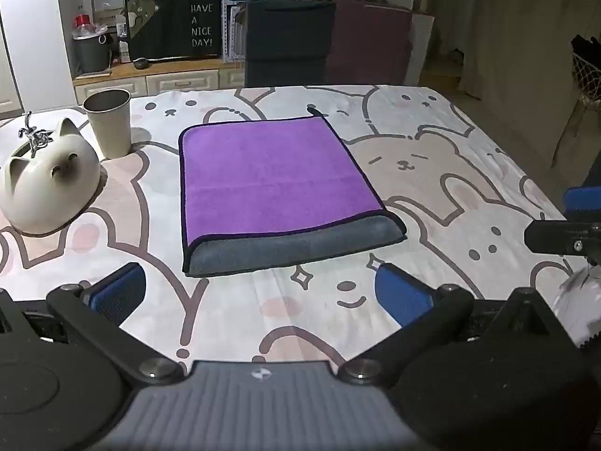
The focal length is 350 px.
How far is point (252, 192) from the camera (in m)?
0.524
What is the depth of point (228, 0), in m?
1.946
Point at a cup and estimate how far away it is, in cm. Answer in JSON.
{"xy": [108, 122], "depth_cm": 52.4}
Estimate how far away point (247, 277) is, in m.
0.413
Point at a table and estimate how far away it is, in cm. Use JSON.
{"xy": [471, 171], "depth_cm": 59.8}
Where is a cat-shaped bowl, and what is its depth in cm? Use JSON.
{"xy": [49, 180], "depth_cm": 41.2}
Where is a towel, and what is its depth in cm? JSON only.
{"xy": [276, 180], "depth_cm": 54.5}
